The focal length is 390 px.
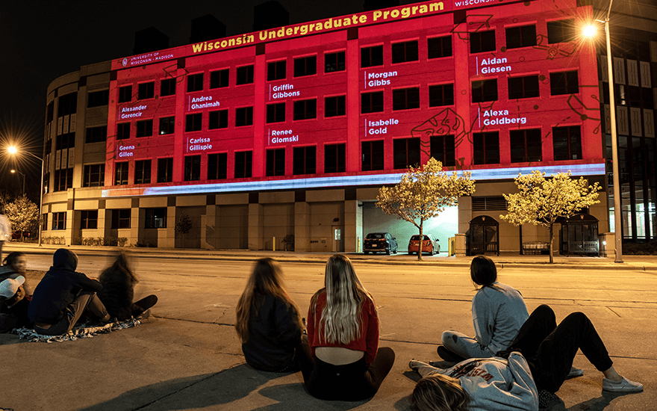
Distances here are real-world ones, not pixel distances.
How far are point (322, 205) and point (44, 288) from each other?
28.0m

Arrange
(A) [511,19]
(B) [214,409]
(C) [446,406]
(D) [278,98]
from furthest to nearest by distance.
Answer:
(D) [278,98], (A) [511,19], (B) [214,409], (C) [446,406]

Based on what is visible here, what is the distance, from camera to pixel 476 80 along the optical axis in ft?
97.7

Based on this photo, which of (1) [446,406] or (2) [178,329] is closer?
(1) [446,406]

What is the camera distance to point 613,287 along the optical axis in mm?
11570

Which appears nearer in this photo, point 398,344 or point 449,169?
point 398,344

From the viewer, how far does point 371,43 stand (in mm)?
32375

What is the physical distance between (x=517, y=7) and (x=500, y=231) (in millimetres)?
16598

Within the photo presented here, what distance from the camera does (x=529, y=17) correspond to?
29.0 m

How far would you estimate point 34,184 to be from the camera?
70125 mm

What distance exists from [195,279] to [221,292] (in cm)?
339

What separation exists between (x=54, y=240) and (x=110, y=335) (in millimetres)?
44934

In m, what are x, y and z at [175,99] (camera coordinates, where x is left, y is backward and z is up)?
(14.93, -38.38, 10.28)

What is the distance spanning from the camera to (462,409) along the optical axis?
9.68 ft

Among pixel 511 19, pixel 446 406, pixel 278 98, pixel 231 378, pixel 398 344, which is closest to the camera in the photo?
pixel 446 406

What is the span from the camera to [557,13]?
93.5 feet

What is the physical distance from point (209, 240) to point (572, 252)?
95.1 feet

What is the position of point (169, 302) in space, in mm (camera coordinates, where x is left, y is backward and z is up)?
(3566, -8820, -2163)

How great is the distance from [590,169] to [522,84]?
7578 millimetres

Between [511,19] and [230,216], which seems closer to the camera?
[511,19]

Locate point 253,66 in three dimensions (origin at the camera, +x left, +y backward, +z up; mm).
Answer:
(6845, -35969, 12634)

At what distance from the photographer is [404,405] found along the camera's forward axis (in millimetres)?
3586

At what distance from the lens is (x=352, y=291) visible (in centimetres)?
356
